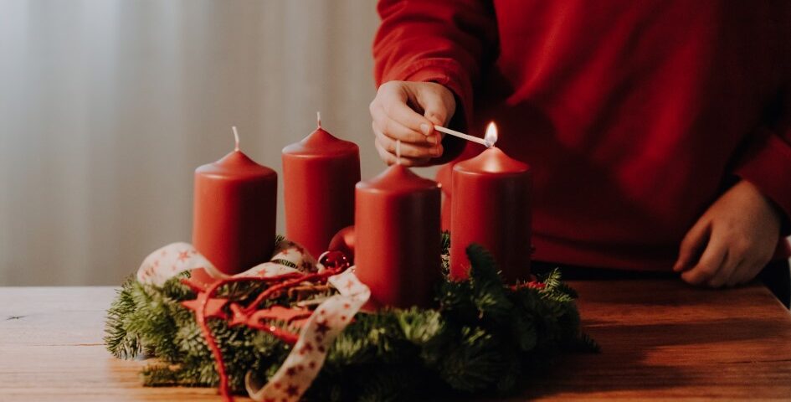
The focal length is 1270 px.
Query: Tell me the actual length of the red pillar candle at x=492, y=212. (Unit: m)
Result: 0.118 metres
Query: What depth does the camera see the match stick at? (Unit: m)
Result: 0.963 metres
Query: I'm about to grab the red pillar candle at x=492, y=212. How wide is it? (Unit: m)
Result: 0.059 metres
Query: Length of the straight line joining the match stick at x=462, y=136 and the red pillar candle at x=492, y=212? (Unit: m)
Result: 0.063 metres
